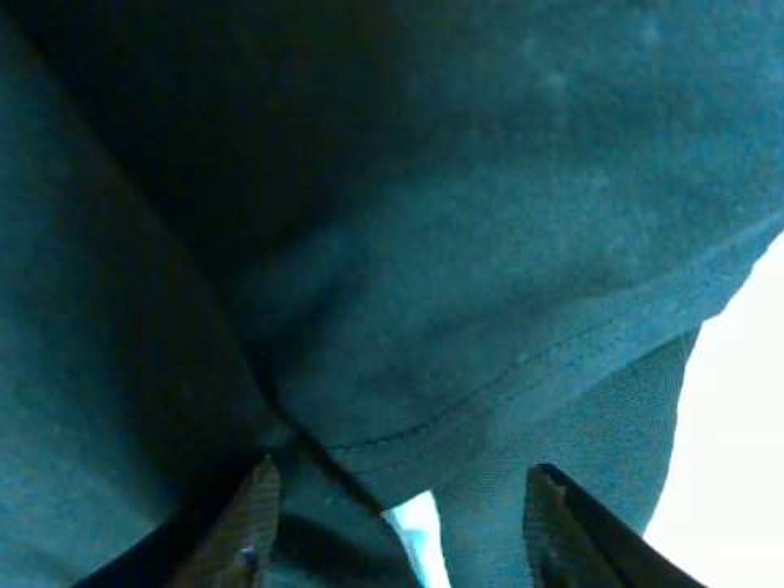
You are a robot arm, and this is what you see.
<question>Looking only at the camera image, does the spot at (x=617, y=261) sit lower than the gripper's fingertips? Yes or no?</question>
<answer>no</answer>
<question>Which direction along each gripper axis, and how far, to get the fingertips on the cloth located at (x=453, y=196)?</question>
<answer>right by 0.4 inches, up by 1.8 inches, forward by 0.9 inches</answer>
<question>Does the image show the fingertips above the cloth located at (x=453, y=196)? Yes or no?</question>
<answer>no</answer>
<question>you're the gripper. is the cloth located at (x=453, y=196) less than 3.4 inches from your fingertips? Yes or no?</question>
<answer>yes</answer>
